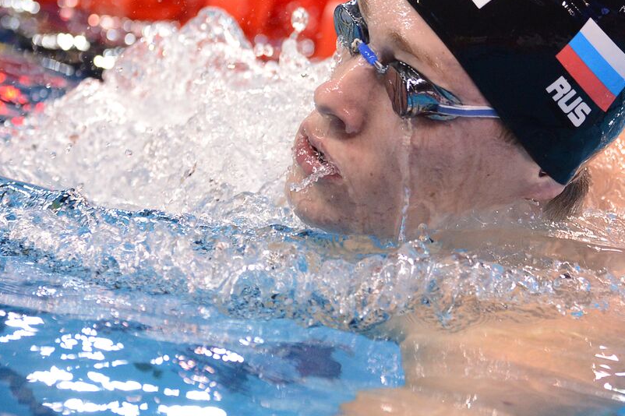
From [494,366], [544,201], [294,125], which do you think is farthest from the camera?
[294,125]

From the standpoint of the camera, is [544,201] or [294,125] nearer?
[544,201]

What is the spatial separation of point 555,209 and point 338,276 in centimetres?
53

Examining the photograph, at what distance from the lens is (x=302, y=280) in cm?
340

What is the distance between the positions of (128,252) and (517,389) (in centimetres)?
81

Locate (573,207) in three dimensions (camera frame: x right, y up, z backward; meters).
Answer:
(0.48, 0.00, -3.80)

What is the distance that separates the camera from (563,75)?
3.26m

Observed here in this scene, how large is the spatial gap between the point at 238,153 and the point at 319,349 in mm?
1102

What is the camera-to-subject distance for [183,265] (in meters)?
3.44

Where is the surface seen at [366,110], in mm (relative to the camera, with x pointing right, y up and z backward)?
(87, 156, -3290)

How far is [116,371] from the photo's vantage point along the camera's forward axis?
2953 mm

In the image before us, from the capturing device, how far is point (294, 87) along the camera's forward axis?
4691 mm

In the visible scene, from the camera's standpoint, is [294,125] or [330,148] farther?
[294,125]

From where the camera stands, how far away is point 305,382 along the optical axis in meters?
3.05

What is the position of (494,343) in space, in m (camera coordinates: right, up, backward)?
(0.28, -0.21, -3.16)

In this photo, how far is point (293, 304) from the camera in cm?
338

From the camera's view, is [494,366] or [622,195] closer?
[494,366]

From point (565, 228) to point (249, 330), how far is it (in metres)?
0.77

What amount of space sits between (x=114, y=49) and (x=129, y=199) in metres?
2.28

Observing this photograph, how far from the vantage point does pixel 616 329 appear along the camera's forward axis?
3.35m

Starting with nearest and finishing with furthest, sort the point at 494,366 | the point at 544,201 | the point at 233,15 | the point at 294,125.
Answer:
the point at 494,366, the point at 544,201, the point at 294,125, the point at 233,15

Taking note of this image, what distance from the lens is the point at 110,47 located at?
21.3 feet

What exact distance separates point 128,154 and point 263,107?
0.32 m
